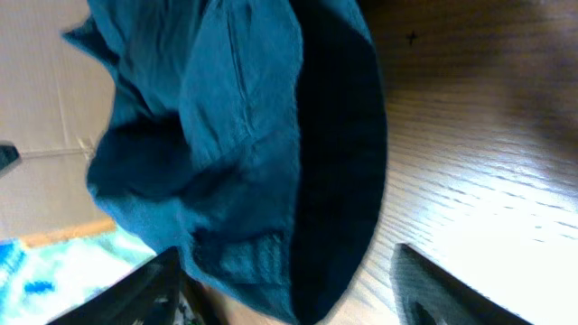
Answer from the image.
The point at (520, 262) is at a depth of 4.7 in.
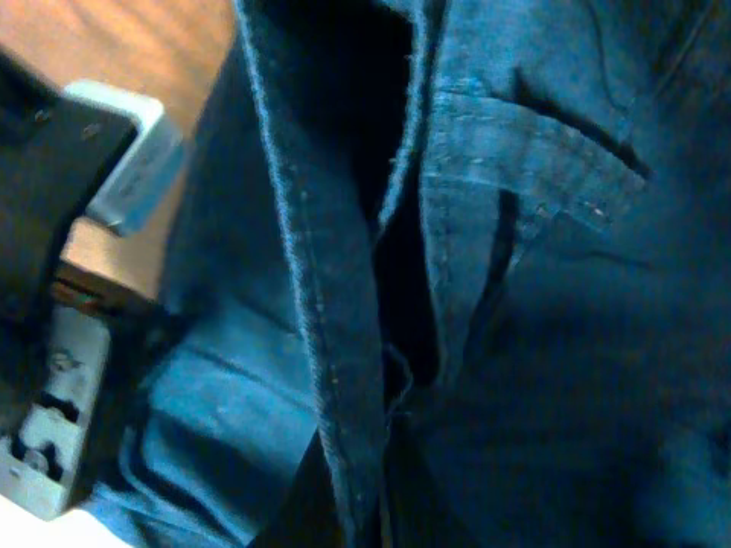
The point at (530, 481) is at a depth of 8.1 in.
